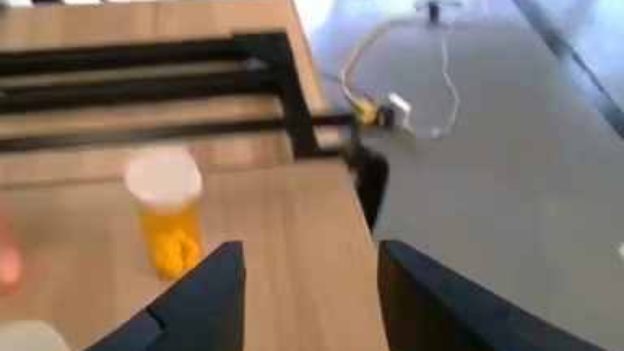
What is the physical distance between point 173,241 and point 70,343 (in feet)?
0.19

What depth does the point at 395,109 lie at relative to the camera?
5.548 feet

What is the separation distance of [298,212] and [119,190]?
8.9cm

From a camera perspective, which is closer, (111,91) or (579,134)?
(111,91)

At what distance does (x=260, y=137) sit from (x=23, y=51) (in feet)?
0.86

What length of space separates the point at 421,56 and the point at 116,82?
1.63 metres

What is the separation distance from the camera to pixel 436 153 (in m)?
1.67

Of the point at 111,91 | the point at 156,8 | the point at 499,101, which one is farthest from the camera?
the point at 499,101

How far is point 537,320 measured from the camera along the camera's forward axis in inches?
2.86

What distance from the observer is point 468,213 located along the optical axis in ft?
5.05

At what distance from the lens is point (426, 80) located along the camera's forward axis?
189.4 cm

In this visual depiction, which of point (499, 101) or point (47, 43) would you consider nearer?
point (47, 43)

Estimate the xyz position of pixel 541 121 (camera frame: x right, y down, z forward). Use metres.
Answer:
(0.767, -0.183, 1.825)

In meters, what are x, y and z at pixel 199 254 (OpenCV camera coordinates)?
(-0.050, 0.035, 0.229)

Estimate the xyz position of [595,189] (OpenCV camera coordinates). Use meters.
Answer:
(0.851, 0.041, 1.653)

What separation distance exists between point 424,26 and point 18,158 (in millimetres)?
1888

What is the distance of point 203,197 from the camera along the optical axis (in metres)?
0.26

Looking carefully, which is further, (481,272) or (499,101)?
(499,101)

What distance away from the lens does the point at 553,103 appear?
1886mm

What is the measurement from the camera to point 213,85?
0.51m

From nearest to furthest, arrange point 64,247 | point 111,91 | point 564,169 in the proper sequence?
point 64,247
point 111,91
point 564,169

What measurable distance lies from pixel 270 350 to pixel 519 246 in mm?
1408

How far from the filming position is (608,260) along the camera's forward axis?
58.75 inches
